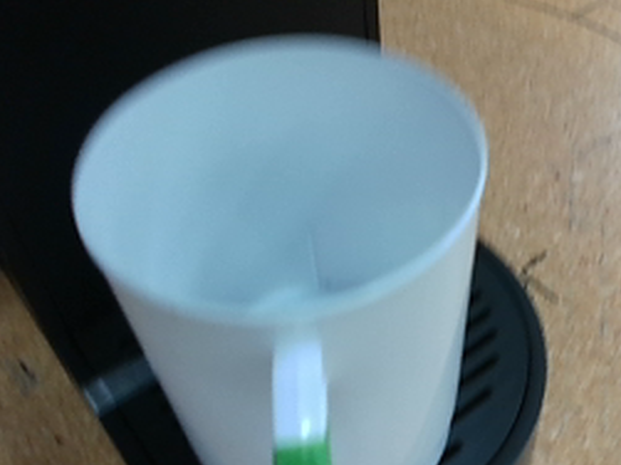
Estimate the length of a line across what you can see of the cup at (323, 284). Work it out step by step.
Real size ≈ 6.8 cm
Endpoints: (90, 253), (465, 303)
Apparent size = sqrt((465 - 90)^2 + (303 - 253)^2) = 378 px
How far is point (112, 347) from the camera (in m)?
0.21
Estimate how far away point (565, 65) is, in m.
0.35
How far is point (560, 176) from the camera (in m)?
0.30
